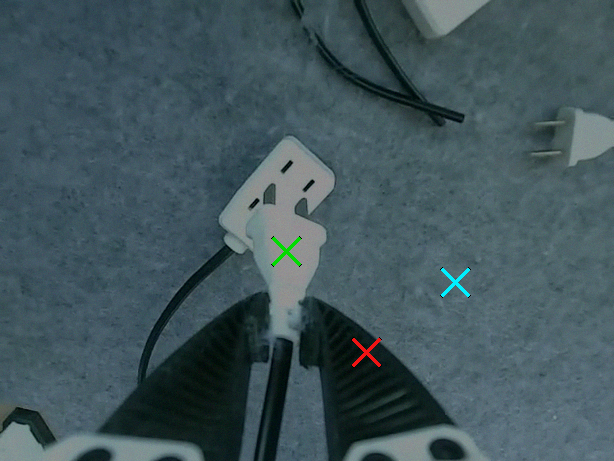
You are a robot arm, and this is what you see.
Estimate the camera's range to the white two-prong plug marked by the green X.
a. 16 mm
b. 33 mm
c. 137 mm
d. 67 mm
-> c
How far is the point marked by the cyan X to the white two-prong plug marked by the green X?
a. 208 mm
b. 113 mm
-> b
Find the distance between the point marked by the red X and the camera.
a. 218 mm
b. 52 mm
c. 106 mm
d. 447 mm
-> c
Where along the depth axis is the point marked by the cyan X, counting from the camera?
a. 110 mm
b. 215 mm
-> b
